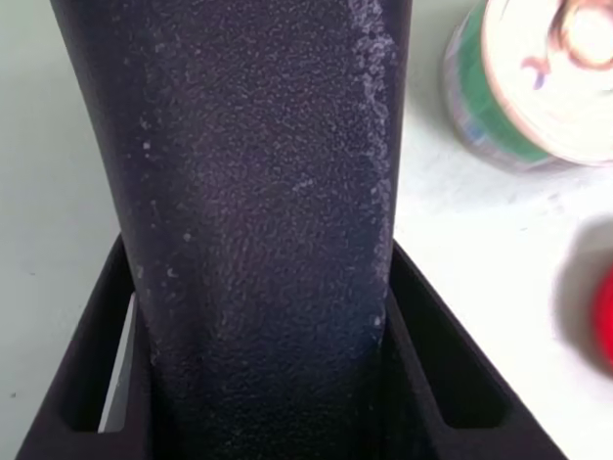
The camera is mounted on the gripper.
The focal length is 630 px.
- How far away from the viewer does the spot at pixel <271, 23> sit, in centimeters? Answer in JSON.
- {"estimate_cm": 7.2}
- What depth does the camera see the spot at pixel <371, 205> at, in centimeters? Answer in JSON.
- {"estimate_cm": 8.2}
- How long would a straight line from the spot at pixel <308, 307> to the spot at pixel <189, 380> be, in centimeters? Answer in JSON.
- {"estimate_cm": 1.9}
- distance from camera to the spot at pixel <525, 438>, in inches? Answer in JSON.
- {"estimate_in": 3.1}
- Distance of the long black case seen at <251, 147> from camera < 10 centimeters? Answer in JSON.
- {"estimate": true}
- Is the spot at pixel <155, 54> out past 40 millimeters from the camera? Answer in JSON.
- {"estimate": true}
